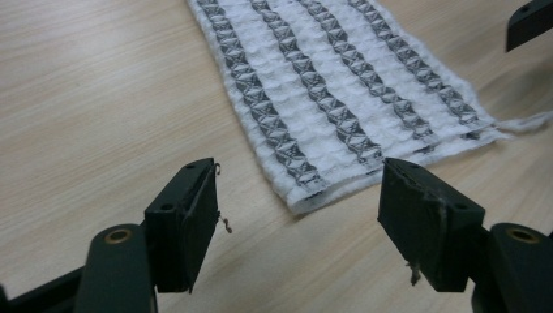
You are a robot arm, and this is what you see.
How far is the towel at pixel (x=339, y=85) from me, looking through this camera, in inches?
6.5
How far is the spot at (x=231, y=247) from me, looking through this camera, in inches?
4.6
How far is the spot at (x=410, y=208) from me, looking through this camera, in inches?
3.1
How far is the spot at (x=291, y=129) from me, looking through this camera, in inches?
5.8
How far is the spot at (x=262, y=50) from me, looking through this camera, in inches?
6.9
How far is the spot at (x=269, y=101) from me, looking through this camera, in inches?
6.1
